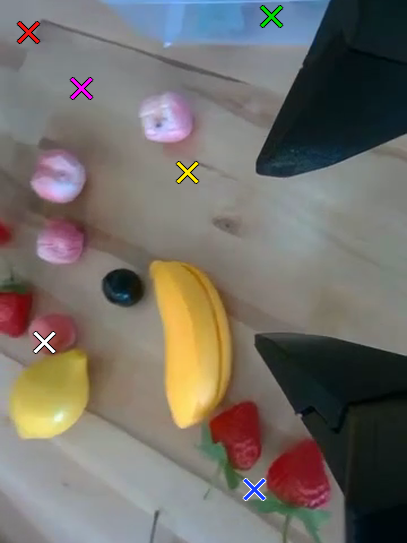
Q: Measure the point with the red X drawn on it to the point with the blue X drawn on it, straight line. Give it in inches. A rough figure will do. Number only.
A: 14
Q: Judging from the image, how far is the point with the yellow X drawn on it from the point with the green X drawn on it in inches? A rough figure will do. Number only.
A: 4
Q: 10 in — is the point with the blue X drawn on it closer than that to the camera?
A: yes
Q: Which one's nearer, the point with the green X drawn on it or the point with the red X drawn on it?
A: point with the green X drawn on it
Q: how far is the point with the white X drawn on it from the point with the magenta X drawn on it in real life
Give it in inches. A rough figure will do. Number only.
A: 7
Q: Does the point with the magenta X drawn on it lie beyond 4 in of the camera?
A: yes
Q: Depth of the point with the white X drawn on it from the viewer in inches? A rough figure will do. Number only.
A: 9
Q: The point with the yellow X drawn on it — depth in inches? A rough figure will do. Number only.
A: 9
